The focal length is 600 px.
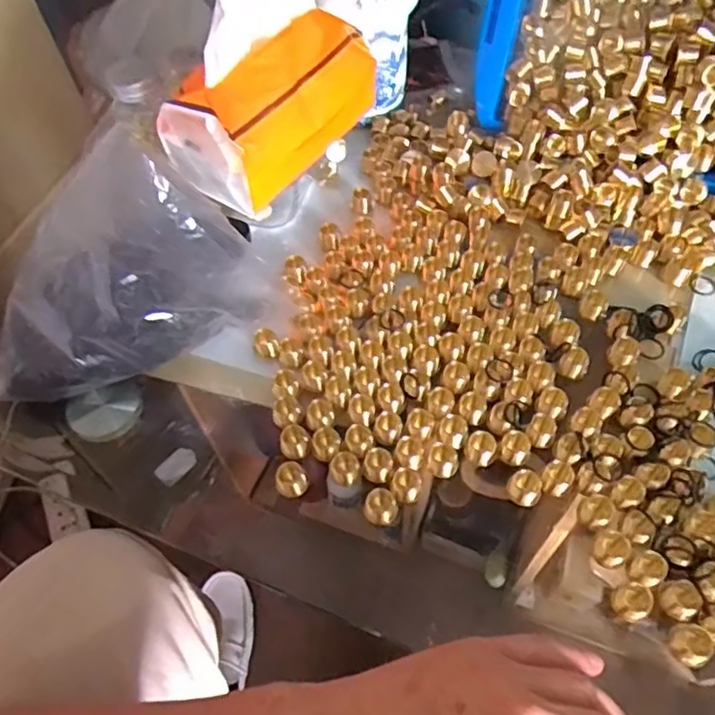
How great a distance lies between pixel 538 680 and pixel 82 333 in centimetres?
32.2

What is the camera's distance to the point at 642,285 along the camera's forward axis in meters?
0.50

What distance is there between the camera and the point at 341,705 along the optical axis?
0.841 feet

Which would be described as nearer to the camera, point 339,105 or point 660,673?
point 339,105

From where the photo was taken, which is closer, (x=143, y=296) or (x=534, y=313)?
(x=143, y=296)

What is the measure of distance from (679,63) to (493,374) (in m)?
0.30

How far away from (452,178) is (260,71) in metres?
0.20

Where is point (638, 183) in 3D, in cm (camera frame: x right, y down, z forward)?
(22.9, -14.2, 49.3)

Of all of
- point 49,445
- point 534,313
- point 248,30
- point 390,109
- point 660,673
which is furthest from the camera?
point 49,445

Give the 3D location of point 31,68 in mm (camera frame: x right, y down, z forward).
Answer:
(-493, -437, 913)

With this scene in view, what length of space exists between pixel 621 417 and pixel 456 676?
0.737 feet

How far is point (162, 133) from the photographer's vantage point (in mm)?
440

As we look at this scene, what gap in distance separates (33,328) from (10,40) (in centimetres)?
65.9

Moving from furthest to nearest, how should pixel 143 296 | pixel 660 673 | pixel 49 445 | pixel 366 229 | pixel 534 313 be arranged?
pixel 49 445 > pixel 660 673 > pixel 366 229 > pixel 534 313 > pixel 143 296

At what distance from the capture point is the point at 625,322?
442 millimetres

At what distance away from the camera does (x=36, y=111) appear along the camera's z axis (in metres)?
0.98

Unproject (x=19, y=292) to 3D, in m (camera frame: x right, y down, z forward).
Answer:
(-0.229, -0.044, 0.410)

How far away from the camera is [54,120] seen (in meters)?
1.03

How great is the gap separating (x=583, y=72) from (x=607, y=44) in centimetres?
2.8

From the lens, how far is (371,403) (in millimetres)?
421

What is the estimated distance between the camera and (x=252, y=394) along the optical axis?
48.4 cm

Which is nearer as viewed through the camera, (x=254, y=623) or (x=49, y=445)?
(x=254, y=623)

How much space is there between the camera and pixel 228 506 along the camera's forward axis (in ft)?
2.93
